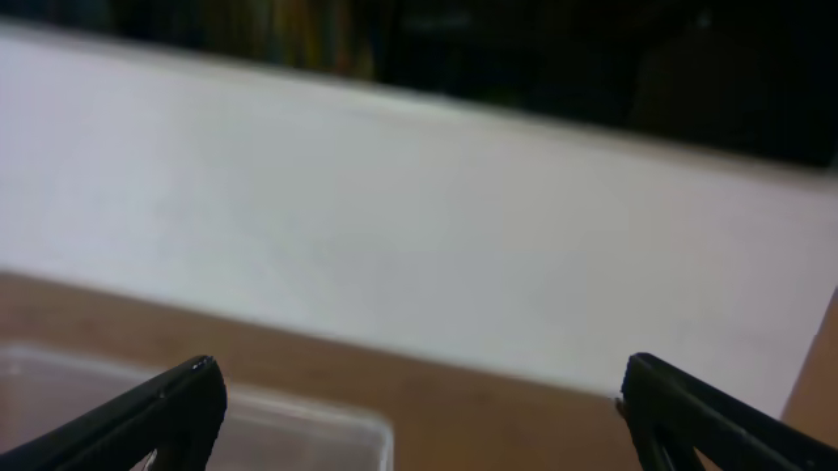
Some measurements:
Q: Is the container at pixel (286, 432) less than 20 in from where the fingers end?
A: yes
